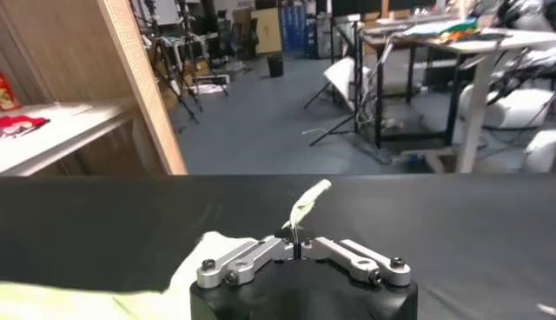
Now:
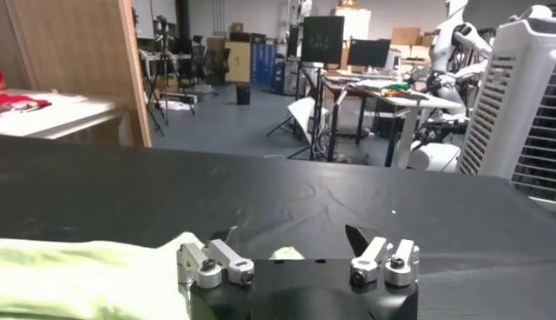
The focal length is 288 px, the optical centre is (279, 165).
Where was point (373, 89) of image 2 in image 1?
[429, 35]
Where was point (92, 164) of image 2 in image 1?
[47, 219]
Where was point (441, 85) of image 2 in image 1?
[520, 14]
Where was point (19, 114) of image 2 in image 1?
[12, 139]
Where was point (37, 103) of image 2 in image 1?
[33, 122]
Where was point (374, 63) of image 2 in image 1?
[421, 3]
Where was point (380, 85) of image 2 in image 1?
[438, 29]
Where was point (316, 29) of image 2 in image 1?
out of view
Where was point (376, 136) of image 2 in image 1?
[431, 91]
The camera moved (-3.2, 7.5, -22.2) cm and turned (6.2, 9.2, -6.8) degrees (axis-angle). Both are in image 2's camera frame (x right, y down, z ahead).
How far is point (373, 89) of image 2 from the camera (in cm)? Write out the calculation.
Same point in image 1: (429, 35)
Lens distortion: small
Corrected for the turn = (429, 35) rotated by (-6.2, -9.2, 6.8) degrees = (381, 92)
Shift in x = 381 − 373 = 8 px, too small to triangulate
Depth by eye ≈ 176.4 cm
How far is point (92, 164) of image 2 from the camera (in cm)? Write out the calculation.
Same point in image 1: (47, 219)
Lens distortion: small
Corrected for the turn = (47, 219) rotated by (-6.2, -9.2, 6.8) degrees = (-57, 227)
Shift in x = -57 − 92 = -149 px
Pixels from centre = -57 − 279 = -336 px
Depth = (focal length × move right − pixels from centre × move ahead) / shift = (288 × (-3.2) − (-336) × (-22.2)) / (-149) = (-921.6 − 7459.2) / (-149) = -8380.8 / (-149) = 56.2 cm
